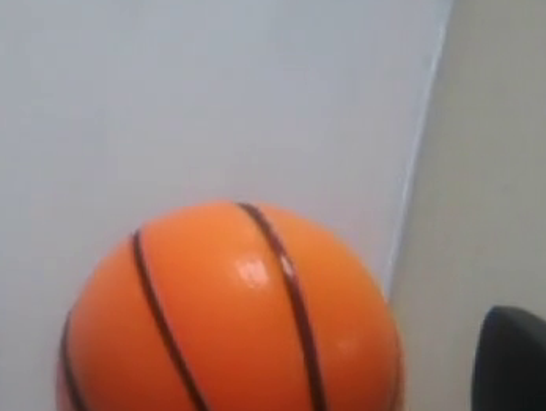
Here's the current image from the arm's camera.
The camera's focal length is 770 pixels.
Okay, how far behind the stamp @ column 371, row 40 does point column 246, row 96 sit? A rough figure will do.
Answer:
I'd need a view that shows the stamp, and this one doesn't.
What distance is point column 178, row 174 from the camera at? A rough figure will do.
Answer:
0.17m.
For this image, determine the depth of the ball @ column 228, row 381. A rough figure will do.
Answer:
0.11m.
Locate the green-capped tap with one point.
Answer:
I don't see a green-capped tap.
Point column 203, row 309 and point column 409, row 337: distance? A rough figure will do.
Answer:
0.07m.
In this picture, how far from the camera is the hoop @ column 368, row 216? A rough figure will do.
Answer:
I can't find the hoop in this picture.
